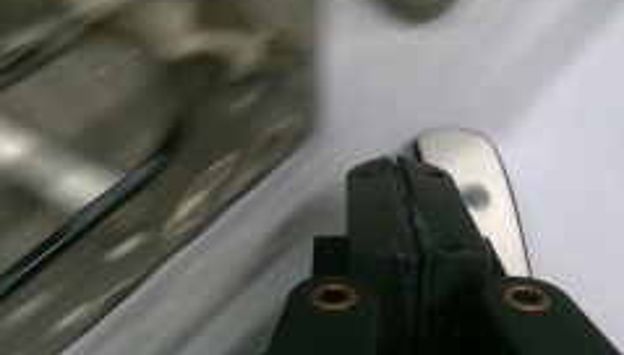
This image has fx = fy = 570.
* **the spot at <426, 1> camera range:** 0.131 meters.
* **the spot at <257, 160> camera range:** 0.113 meters.
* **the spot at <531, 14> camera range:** 0.138 meters.
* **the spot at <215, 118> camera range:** 0.092 meters.
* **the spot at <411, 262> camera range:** 0.074 meters.
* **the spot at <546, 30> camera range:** 0.135 meters.
